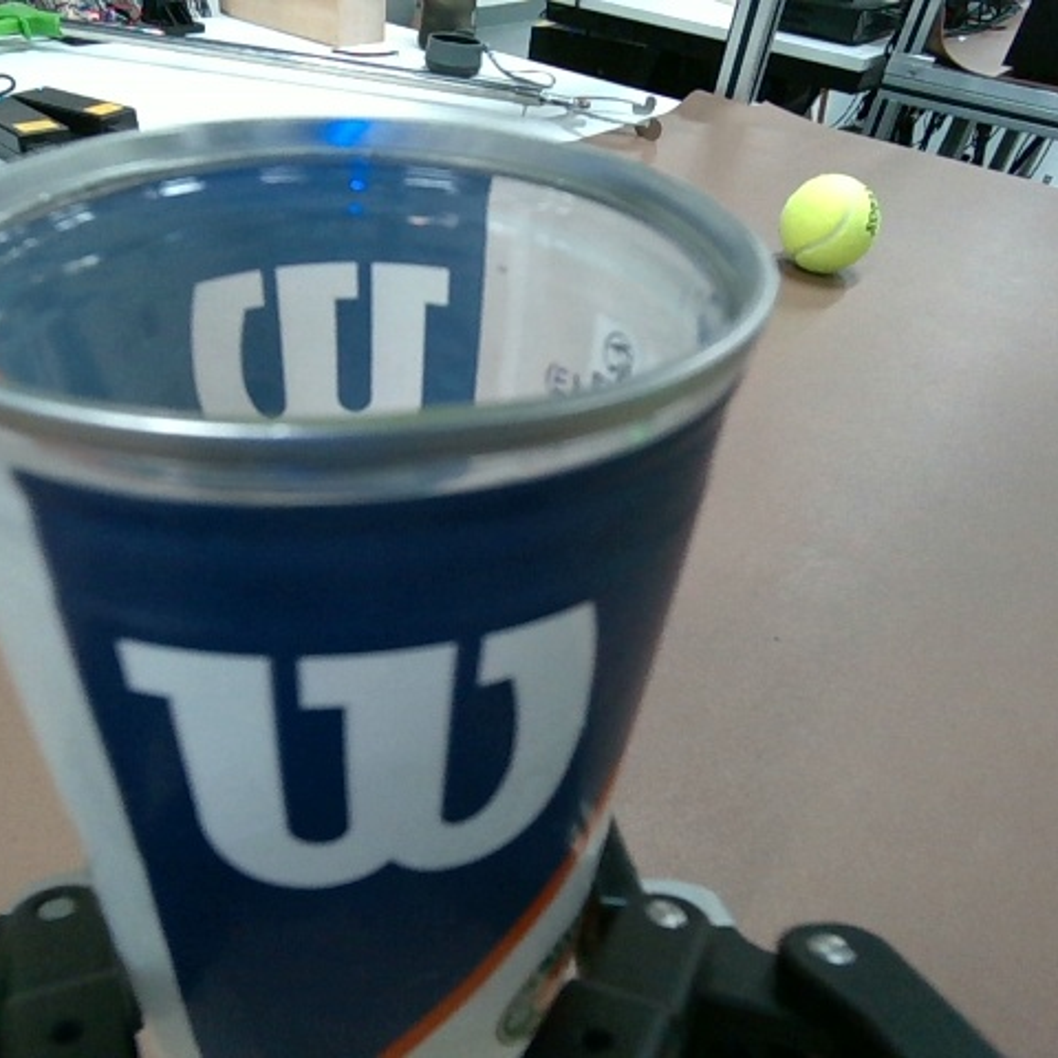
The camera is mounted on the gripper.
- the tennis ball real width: 2.7 inches
